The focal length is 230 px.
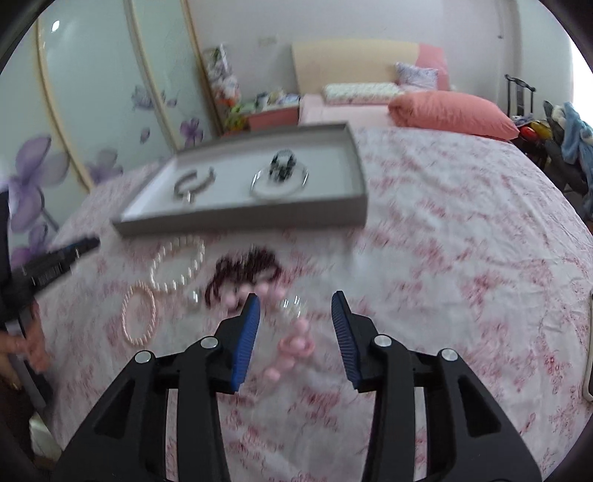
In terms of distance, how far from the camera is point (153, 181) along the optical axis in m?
0.329

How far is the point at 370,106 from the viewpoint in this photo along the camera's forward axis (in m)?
1.393

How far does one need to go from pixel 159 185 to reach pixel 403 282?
15.53 inches

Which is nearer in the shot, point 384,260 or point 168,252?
point 384,260

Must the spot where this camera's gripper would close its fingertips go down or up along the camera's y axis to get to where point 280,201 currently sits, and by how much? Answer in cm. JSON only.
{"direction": "up", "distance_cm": 6.9}

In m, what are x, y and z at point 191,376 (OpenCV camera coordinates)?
(-0.033, 0.042, 0.057)

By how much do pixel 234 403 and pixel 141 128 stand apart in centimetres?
158.3

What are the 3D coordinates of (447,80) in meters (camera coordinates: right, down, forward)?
(1.459, -1.550, 1.423)

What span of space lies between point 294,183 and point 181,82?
1.903 meters

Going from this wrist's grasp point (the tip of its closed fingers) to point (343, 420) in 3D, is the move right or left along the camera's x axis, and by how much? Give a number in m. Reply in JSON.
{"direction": "right", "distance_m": 0.026}

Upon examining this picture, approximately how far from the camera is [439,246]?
0.173m

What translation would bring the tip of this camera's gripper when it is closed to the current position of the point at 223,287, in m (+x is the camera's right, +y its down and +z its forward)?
(-0.061, 0.002, 0.052)

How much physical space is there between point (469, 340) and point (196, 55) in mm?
2532

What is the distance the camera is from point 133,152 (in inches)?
41.38

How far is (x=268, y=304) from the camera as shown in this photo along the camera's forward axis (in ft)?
0.543

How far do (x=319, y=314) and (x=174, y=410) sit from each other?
0.427ft

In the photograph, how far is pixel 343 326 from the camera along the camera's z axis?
0.093m

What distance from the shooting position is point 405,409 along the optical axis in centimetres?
4.4

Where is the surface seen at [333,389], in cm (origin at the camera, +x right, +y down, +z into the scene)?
(2.3, 8.9, 11.5)

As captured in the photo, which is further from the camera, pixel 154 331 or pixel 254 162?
pixel 254 162

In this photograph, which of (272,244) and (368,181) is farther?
(368,181)

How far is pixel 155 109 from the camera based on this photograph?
1.172 m

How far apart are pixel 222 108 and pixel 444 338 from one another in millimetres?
2346

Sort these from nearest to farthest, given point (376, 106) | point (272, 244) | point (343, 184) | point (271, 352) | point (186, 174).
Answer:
point (271, 352), point (272, 244), point (343, 184), point (186, 174), point (376, 106)

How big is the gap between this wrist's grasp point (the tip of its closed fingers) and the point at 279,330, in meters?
0.034

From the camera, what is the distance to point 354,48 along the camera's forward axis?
1436 mm

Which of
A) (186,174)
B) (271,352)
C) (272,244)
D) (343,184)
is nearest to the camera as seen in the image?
(271,352)
